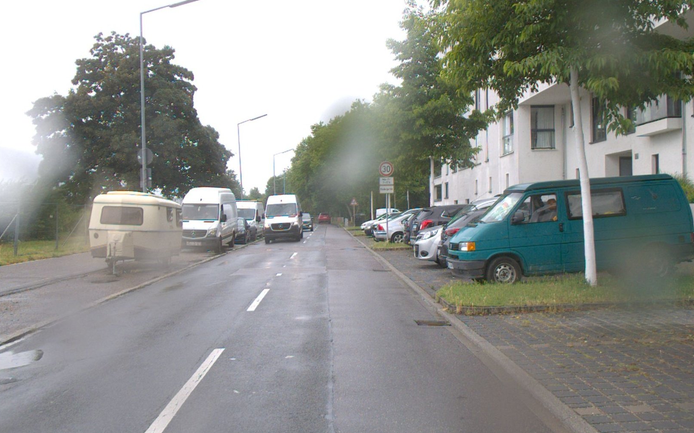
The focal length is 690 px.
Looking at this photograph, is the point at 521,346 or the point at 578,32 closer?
the point at 521,346

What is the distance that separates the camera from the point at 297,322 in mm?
9542

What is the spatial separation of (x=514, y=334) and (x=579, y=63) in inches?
158

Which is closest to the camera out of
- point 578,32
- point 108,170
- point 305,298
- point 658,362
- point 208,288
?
point 658,362

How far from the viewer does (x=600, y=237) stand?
12.9 m

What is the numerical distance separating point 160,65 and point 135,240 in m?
47.2

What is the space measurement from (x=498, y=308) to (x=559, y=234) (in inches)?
129

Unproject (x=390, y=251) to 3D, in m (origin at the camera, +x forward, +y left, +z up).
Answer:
(25.33, -1.60, -1.23)

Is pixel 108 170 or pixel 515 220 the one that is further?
pixel 108 170

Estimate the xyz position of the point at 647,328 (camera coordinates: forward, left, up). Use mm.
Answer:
(8134, -3519, -1258)

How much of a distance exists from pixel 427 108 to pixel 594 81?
1832cm

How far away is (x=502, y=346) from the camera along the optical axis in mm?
7689

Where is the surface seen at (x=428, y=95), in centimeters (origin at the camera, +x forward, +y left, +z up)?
(2851, -337, 479)

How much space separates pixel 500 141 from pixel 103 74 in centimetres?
3866

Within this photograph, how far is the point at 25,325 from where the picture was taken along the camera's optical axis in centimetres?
1030

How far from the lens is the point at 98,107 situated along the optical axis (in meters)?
60.3

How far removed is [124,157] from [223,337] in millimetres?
53502

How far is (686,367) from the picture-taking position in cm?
632

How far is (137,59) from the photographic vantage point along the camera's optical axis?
203ft

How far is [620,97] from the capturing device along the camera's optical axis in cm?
1207

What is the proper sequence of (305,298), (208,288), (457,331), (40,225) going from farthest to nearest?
1. (40,225)
2. (208,288)
3. (305,298)
4. (457,331)

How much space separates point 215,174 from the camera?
230 feet

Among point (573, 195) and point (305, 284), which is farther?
point (305, 284)
